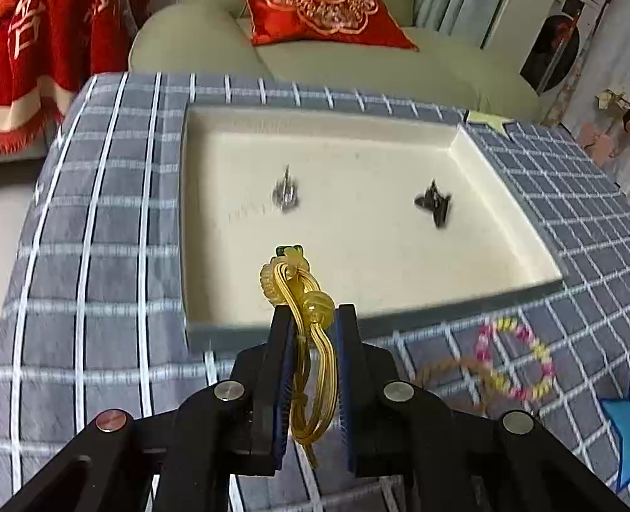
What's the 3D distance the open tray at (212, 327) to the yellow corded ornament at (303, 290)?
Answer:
2.9 inches.
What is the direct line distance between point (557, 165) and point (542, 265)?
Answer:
10.8 inches.
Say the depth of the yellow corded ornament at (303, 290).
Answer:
5.2 inches.
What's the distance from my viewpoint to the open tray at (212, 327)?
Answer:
7.2 inches.
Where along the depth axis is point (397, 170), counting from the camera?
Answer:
13.9 inches.
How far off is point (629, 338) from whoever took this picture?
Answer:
11.4 inches.
